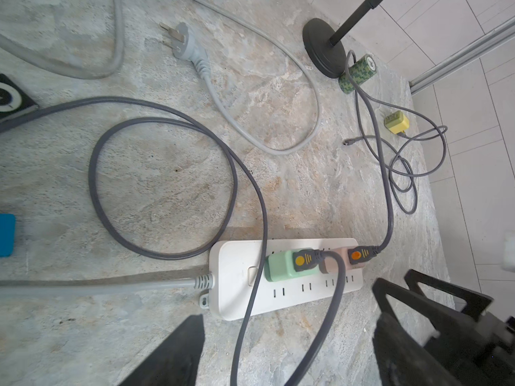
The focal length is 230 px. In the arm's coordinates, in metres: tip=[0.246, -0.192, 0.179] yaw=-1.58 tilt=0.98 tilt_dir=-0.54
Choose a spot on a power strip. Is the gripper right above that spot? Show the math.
Power strip: pixel (230, 261)
Where the gripper would land: (184, 296)
Gap right in the picture ≈ 0.032 m
Gap up in the picture ≈ 0.031 m
Picture right, in the arm's axes = (cos(yaw), sin(yaw)) = (cos(-1.58), sin(-1.58)) = (-0.009, -1.000)
Picture up, in the arm's axes = (-sin(yaw), cos(yaw)) = (1.000, -0.009)
Move = gap right · picture right + gap up · picture up = 0.032 · (-0.009, -1.000) + 0.031 · (1.000, -0.009) = (0.031, -0.032) m
Goal = tip + move = (0.246, -0.192) + (0.031, -0.032) = (0.277, -0.224) m
Length of the move = √(0.031² + (-0.032)²) = 0.045 m
Lined up (within 0.02 m)? 0.045 ≥ 0.02, so no
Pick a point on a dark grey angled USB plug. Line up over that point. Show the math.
Dark grey angled USB plug: pixel (305, 259)
Where the gripper would land: (184, 296)
Gap right in the picture ≈ 0.087 m
Gap up in the picture ≈ 0.032 m
Picture right, in the arm's axes = (cos(yaw), sin(yaw)) = (cos(-1.58), sin(-1.58)) = (-0.009, -1.000)
Picture up, in the arm's axes = (-sin(yaw), cos(yaw)) = (1.000, -0.009)
Move = gap right · picture right + gap up · picture up = 0.087 · (-0.009, -1.000) + 0.032 · (1.000, -0.009) = (0.031, -0.087) m
Goal = tip + move = (0.246, -0.192) + (0.031, -0.087) = (0.277, -0.279) m
Length of the move = √(0.031² + (-0.087)²) = 0.092 m
Lined up already (within 0.02 m)? 0.092 ≥ 0.02, so no
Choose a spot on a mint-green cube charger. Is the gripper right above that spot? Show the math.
Mint-green cube charger: pixel (278, 270)
Where the gripper would land: (184, 296)
Gap right in the picture ≈ 0.072 m
Gap up in the picture ≈ 0.023 m
Picture right, in the arm's axes = (cos(yaw), sin(yaw)) = (cos(-1.58), sin(-1.58)) = (-0.009, -1.000)
Picture up, in the arm's axes = (-sin(yaw), cos(yaw)) = (1.000, -0.009)
Move = gap right · picture right + gap up · picture up = 0.072 · (-0.009, -1.000) + 0.023 · (1.000, -0.009) = (0.022, -0.072) m
Goal = tip + move = (0.246, -0.192) + (0.022, -0.072) = (0.268, -0.264) m
Length of the move = √(0.022² + (-0.072)²) = 0.075 m
Lined up (within 0.02 m)? 0.075 ≥ 0.02, so no
